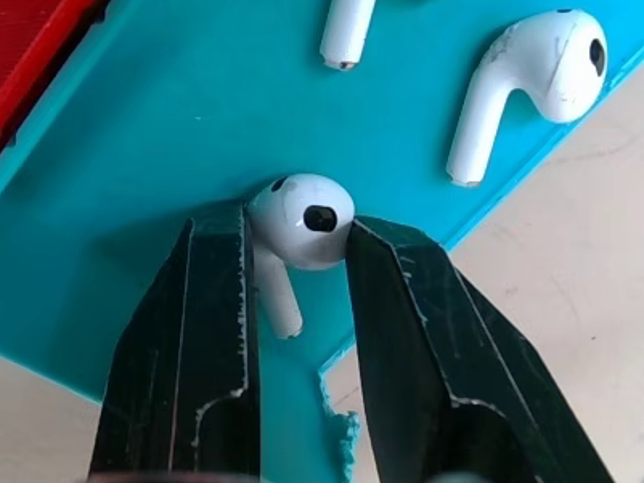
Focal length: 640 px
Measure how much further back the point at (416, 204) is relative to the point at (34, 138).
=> Around 54 millimeters, I think.
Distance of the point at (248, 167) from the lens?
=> It's 103 millimeters away.
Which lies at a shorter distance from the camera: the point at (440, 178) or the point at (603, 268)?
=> The point at (440, 178), it seems.
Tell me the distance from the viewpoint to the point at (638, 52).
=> Roughly 120 millimeters.
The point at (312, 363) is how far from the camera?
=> That's 128 millimeters.
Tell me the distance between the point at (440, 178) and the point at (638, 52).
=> Roughly 42 millimeters.
